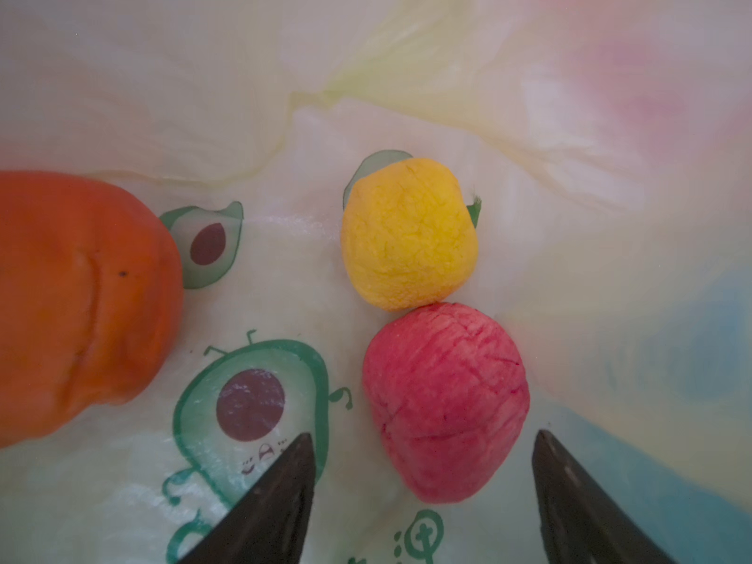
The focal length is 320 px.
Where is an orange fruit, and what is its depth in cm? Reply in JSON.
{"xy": [60, 308], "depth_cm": 8.3}
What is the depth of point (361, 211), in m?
0.126
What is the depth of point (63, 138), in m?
0.142
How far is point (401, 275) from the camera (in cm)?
12.4
